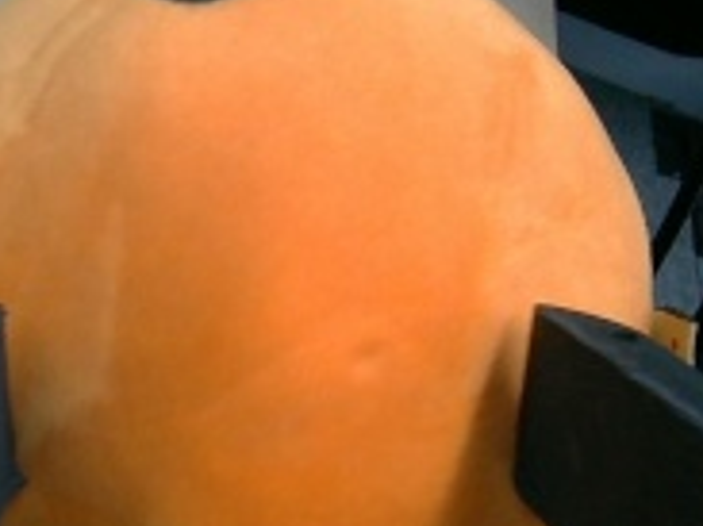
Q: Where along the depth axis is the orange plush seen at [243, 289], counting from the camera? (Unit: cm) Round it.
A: About 9cm.
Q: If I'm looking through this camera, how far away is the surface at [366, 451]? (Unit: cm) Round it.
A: Looks like 9cm.
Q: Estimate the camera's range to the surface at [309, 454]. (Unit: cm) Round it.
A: The depth is 9cm.
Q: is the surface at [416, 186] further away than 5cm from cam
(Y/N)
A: Y
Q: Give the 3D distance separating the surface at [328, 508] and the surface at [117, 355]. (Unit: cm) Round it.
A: About 3cm.
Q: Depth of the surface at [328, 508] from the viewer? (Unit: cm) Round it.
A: Roughly 9cm from the viewpoint.
